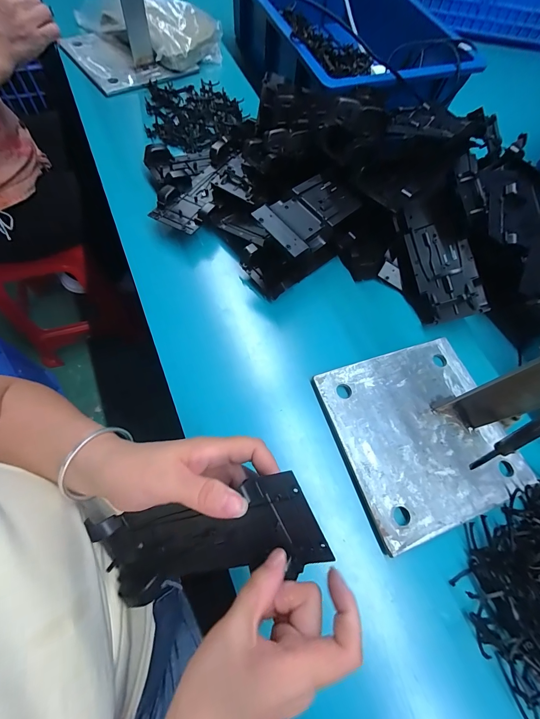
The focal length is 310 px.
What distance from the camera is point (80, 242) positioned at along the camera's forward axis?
29.58 inches

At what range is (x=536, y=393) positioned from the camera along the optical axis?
0.910 feet

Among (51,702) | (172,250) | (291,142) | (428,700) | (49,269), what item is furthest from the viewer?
(49,269)

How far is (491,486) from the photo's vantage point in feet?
1.08

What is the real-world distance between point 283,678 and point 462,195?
18.08 inches

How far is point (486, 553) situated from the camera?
300 millimetres

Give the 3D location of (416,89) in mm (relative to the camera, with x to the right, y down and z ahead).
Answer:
(232, -428, 489)

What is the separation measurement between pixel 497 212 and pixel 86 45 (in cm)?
78.2

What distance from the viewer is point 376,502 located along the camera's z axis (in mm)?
310

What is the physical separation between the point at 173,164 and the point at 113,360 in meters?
0.82

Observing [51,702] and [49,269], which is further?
[49,269]

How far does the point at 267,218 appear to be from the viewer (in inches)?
13.75

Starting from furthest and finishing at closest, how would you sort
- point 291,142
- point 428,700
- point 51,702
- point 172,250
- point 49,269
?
point 49,269 → point 172,250 → point 291,142 → point 428,700 → point 51,702

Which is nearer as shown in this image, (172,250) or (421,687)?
(421,687)

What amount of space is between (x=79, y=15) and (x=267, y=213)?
0.67 meters

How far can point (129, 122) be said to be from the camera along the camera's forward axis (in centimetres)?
54.1

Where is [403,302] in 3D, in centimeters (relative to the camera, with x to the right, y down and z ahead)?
(18.5, -7.9, 42.8)

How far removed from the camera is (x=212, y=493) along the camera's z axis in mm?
186

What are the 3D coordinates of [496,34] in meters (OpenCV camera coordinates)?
(0.508, -0.730, 0.692)

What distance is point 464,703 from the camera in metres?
0.26

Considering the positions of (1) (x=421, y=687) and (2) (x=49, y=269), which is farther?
(2) (x=49, y=269)

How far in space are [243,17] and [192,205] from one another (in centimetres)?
48.9

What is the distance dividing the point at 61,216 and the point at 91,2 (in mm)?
405
